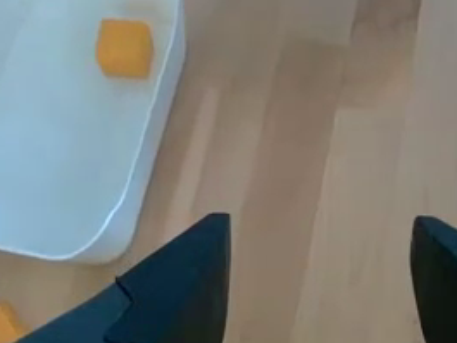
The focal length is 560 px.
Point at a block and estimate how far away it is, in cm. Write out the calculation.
Location: (123, 45)
Opposite edges: (122, 76), (126, 19)
Apparent span = √((126 - 122)² + (76 - 19)²) = 57 px
Real span ≈ 3.9 cm
Depth = focal length · real span / apparent span = 560 · 3.9 / 57 = 38.3 cm
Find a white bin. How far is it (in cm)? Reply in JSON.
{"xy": [9, 154], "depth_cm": 38.6}
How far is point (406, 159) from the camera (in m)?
0.388
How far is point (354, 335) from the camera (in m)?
0.347
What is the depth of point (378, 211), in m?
0.375
